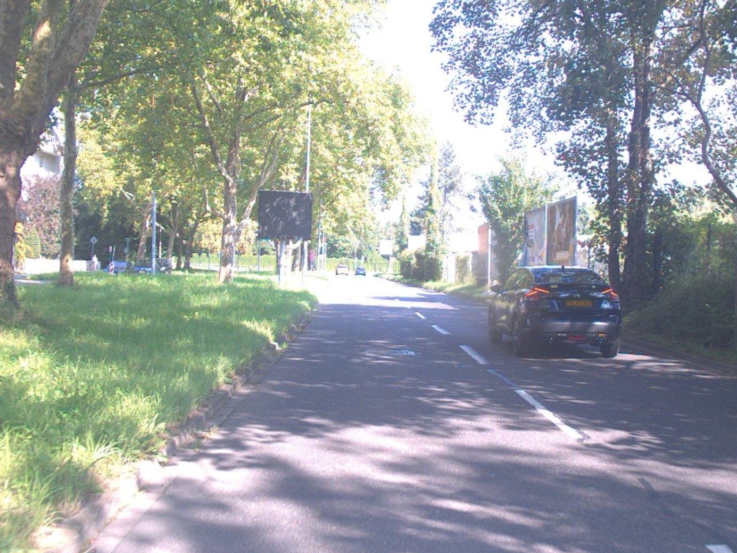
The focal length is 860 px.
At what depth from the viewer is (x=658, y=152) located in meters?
19.1

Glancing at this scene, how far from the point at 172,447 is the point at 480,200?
31785 millimetres

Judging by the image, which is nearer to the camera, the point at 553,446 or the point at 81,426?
the point at 81,426

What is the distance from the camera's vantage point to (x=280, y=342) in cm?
1589

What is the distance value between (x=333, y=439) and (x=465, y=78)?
1654 centimetres

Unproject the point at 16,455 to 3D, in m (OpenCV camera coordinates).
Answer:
(-2.20, 1.06, 5.43)

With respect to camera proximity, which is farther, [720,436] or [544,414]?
[544,414]

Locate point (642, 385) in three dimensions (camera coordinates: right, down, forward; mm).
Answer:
(3494, 1327, 10876)

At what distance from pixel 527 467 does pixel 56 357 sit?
210 inches

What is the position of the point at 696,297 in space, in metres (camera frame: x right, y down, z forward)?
(6.17, 0.37, 15.98)

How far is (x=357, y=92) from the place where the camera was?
3107 cm

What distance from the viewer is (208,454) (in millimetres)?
6784

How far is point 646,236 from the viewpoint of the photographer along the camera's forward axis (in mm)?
19748

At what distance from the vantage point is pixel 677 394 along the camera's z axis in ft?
33.3

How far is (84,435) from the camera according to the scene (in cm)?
589

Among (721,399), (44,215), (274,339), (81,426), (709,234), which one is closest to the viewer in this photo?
(81,426)

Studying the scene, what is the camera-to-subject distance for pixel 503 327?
658 inches

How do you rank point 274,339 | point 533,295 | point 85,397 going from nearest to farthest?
1. point 85,397
2. point 533,295
3. point 274,339

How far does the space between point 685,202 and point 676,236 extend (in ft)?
5.59

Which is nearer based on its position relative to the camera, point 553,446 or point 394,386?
point 553,446

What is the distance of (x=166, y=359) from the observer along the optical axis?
9.82 meters

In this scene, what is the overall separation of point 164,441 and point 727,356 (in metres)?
10.1

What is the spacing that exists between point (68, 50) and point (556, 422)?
9243 mm
